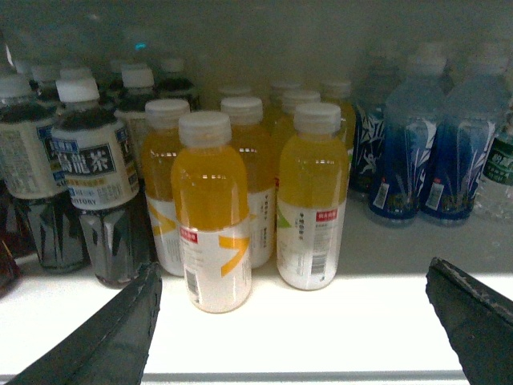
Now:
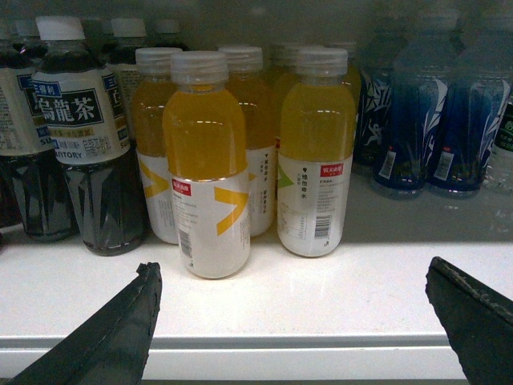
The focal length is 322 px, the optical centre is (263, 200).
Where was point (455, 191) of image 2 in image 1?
[446, 219]
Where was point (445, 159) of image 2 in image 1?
[435, 190]
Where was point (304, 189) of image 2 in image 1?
[301, 232]
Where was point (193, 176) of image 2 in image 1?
[199, 226]
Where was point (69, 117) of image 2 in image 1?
[85, 170]
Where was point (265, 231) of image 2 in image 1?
[265, 262]
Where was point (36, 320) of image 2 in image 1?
hidden
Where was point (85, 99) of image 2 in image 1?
[100, 153]
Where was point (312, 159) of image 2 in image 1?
[308, 206]
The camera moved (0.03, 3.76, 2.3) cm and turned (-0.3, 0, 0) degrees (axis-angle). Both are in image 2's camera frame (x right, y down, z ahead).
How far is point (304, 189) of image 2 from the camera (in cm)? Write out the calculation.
Match in image 1: (301, 232)
Lens distortion: small
With the camera's turn undone = (301, 232) rotated by (0.3, 0, 0) degrees = (301, 230)
Shift in y = 230 - 189 = 41 px
Pixels from centre = 230 - 200 = 30 px
Depth = (focal length * move down - pixels from centre * move ahead) / shift = (322 * 3.76 - 30 * 2.3) / 41 = (1210.72 - 69) / 41 = 1141.72 / 41 = 27.8 cm
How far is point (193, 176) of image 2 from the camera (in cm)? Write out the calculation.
Match in image 1: (199, 226)
Lens distortion: small
With the camera's turn undone = (199, 226) rotated by (0.3, 0, 0) degrees = (199, 224)
Shift in y = 224 - 176 = 48 px
Pixels from centre = 224 - 200 = 24 px
Depth = (focal length * move down - pixels from centre * move ahead) / shift = (322 * 3.76 - 24 * 2.3) / 48 = (1210.72 - 55.2) / 48 = 1155.52 / 48 = 24.1 cm
